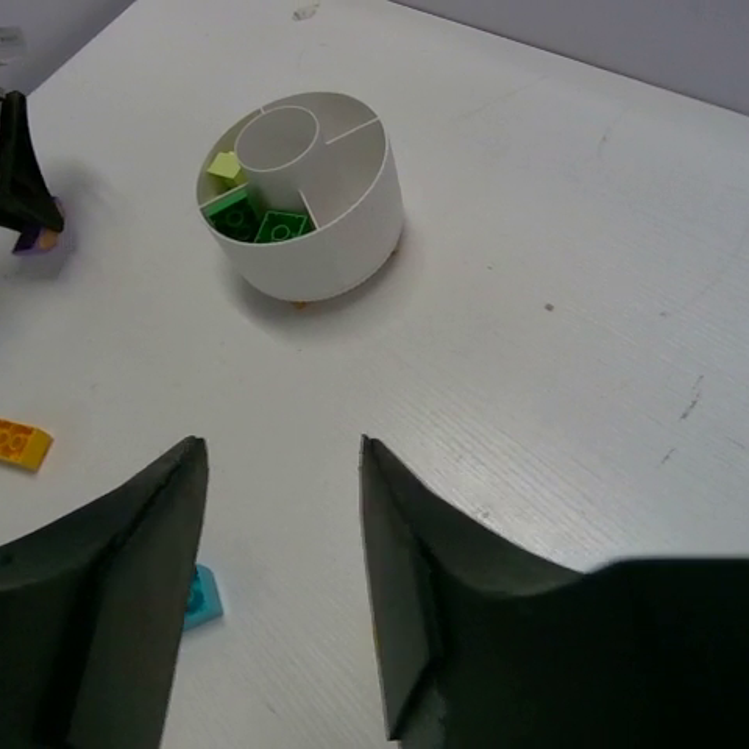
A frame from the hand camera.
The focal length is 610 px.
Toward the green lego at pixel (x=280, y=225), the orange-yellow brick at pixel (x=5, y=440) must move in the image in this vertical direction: up.
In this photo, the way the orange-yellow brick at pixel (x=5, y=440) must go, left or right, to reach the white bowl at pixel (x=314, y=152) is right.
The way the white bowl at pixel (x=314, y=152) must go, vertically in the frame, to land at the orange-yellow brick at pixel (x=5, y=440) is down.
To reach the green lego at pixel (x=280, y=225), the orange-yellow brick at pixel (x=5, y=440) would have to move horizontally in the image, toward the right.
